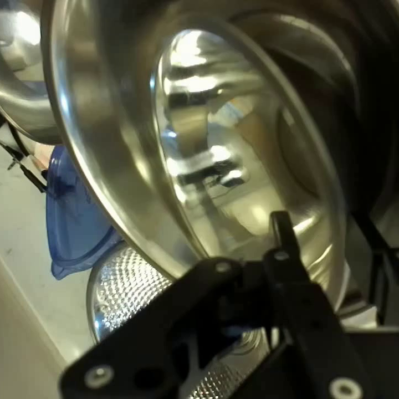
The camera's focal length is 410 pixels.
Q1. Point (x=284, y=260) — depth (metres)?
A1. 0.122

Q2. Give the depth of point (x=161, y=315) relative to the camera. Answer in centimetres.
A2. 9.9

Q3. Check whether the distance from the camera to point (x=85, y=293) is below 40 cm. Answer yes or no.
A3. No

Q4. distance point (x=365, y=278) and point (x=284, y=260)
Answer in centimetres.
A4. 3.8

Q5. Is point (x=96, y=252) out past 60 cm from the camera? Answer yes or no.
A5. No

